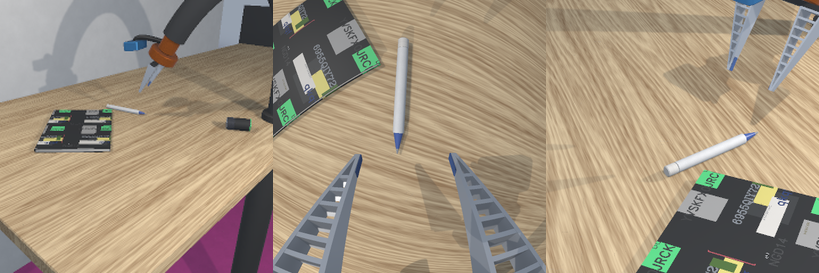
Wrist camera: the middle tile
Depth estimate for the point at (434,225), please. I need it in centimetres.
roughly 20.1 centimeters
Camera-to-point at (439,6) range, in centimetres?
roughly 16.8 centimeters
What's the camera depth reading for the marker seen at (400,91), in centimetres?
roughly 16.7 centimeters
Depth of the point at (389,73) from the viewer, in centimetres?
roughly 17.6 centimeters
Can you tell how far the book seen at (298,66) is from the camera, in centimetres?
roughly 15.8 centimeters
Is the gap between the camera and the point at (357,81) smaller than 40 centimeters?
yes
Find the distance between the point at (487,187) and the camera. I need it in centimetres.
roughly 19.9 centimeters
